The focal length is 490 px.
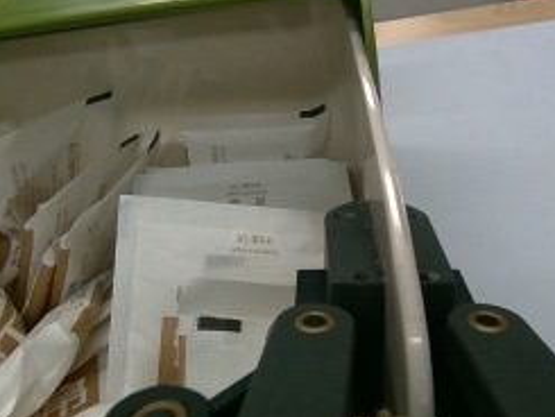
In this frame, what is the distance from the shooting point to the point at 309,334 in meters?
0.067

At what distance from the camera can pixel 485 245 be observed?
0.205m

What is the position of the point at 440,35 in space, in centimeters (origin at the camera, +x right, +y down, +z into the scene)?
(13.6, -14.4, 39.7)

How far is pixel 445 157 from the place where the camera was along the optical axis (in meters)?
0.253

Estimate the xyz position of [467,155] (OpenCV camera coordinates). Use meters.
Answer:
(0.101, -0.028, 0.251)

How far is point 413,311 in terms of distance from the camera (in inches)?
2.65

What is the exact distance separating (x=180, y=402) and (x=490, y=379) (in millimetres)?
36

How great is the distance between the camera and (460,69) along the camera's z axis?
0.316m

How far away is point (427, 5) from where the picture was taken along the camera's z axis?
1.978 meters

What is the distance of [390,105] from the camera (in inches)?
11.91

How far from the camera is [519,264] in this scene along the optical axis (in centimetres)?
19.4

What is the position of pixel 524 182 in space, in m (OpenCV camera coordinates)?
(0.120, -0.013, 0.227)

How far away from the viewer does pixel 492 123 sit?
10.47 inches
